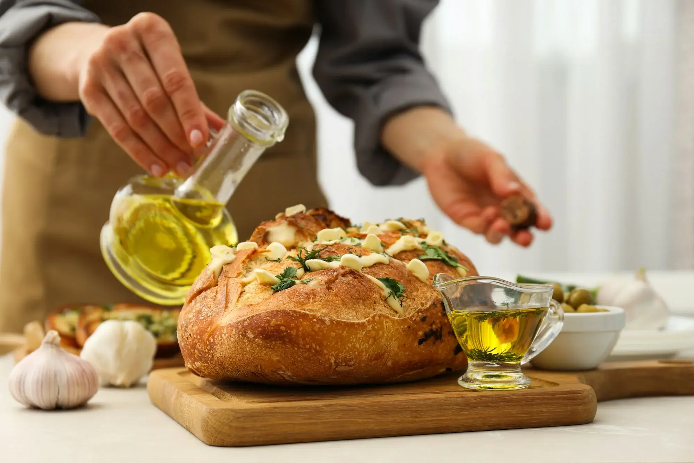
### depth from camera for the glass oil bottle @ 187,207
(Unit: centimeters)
99.4 centimeters

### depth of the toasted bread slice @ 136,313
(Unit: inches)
44.1 inches

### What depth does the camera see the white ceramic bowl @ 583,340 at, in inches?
37.0 inches

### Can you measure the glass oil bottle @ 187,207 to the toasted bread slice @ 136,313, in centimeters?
17.7 centimeters

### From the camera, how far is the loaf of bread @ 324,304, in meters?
0.833 meters

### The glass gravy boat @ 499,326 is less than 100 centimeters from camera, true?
yes

